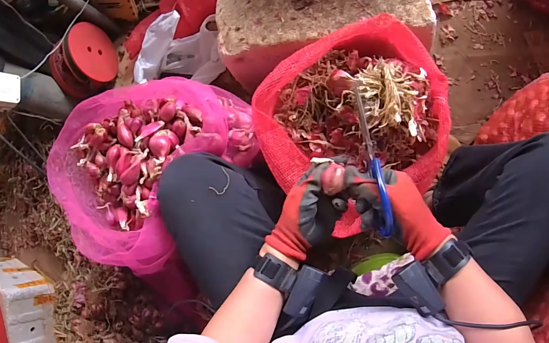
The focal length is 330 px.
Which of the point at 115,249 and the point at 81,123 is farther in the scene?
the point at 81,123

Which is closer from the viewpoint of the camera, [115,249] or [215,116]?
[115,249]

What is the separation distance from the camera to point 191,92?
0.587 m

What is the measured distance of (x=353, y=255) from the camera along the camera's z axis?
826mm

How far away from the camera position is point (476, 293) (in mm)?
303

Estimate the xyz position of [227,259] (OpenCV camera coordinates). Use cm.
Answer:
(-6.5, 12.2, 43.4)

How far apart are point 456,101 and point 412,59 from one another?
38.1cm

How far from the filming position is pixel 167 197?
1.543 ft

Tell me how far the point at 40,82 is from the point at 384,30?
3.474ft

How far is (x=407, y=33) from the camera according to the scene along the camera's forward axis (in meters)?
0.492

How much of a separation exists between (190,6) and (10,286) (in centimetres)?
128.2

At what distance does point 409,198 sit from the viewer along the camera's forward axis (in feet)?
1.201

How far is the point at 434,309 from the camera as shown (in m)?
0.320

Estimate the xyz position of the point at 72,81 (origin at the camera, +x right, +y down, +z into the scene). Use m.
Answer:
(-0.708, -0.300, 0.943)

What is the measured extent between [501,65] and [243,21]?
0.779 m

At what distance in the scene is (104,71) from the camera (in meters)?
1.034

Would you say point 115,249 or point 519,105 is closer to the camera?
point 115,249

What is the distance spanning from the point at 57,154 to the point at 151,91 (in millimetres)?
230

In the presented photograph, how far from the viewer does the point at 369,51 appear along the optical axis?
1.892 ft

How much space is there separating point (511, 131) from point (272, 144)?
556mm

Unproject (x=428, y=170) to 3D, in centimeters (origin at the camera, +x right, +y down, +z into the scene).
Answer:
(25.2, 0.0, 49.2)
